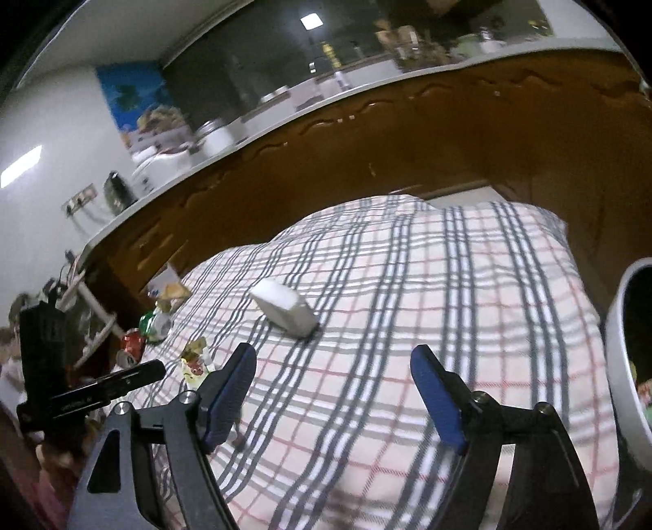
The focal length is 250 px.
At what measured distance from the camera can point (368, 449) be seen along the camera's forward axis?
0.479 ft

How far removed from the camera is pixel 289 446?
0.573 feet

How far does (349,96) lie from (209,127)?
3.278 feet

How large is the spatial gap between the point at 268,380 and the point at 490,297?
9.25 inches

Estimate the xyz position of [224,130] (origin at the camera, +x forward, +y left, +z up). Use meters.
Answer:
(1.432, 0.751, 1.061)

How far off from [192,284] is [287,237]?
0.960 feet

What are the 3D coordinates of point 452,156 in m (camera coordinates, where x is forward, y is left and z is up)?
(1.189, -0.692, 0.707)

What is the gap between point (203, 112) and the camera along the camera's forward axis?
1.737 meters

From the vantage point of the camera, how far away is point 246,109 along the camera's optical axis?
171.6 centimetres

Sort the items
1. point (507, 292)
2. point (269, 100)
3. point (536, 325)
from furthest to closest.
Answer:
point (269, 100) > point (507, 292) > point (536, 325)

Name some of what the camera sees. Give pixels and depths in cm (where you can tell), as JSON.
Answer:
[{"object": "white block", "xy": [285, 310], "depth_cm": 25.0}, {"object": "wrapper", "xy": [196, 363], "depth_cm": 25.3}, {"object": "white bin", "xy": [624, 367]}, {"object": "green can", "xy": [153, 324], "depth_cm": 41.0}, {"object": "red can", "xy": [133, 347], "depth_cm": 40.2}]

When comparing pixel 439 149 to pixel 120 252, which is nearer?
pixel 120 252

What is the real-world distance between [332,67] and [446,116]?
90.7cm

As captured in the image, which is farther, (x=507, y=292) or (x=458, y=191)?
(x=458, y=191)

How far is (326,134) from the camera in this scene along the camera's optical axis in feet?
4.065

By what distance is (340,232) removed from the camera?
41.5cm

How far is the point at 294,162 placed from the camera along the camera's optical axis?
136.5cm

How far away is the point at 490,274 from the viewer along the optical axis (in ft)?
0.716
